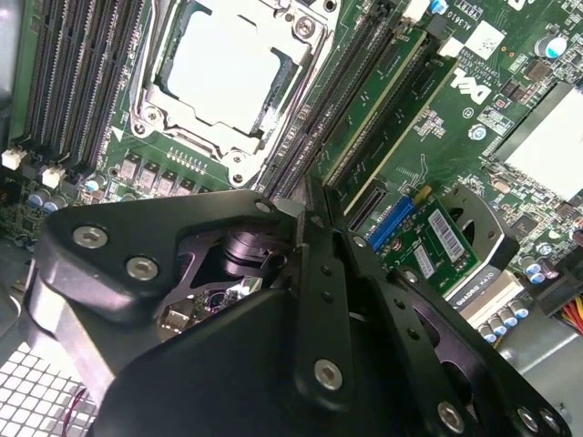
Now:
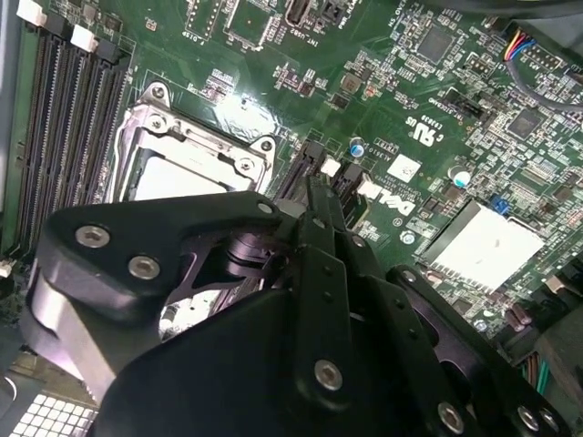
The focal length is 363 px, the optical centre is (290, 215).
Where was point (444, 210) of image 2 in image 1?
[524, 97]
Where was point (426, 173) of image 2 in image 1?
[510, 47]
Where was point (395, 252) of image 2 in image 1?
[461, 153]
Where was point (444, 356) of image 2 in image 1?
on the gripper
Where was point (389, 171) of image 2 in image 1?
[467, 44]
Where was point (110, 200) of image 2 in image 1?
[140, 78]
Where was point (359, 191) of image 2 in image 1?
[440, 52]
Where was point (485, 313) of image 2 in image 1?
[551, 234]
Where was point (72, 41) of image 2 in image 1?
out of view
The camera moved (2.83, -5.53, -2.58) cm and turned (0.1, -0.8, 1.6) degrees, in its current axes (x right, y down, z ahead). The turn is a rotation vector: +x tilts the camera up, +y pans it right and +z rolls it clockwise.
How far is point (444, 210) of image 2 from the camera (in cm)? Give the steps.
Same point in image 1: (524, 97)
Lens distortion: small
With the camera's turn undone = (524, 97) rotated by (-0.1, 0.8, -1.6) degrees = (528, 90)
Shift in y = 90 − 210 = -120 px
Pixels from centre = 90 − 215 = -125 px
Depth = (focal length × move down − pixels from centre × move ahead) / shift = (363 × (-5.53) − (-125) × (-2.58)) / (-120) = (-2007.39 − 322.5) / (-120) = -2329.89 / (-120) = 19.4 cm
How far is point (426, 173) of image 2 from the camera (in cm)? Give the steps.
Same point in image 1: (510, 47)
Lens distortion: small
With the camera's turn undone = (510, 47) rotated by (-0.1, 0.8, -1.6) degrees = (512, 40)
Shift in y = 40 − 173 = -133 px
Pixels from centre = 40 − 215 = -175 px
Depth = (focal length × move down − pixels from centre × move ahead) / shift = (363 × (-5.53) − (-175) × (-2.58)) / (-133) = (-2007.39 − 451.5) / (-133) = -2458.89 / (-133) = 18.5 cm
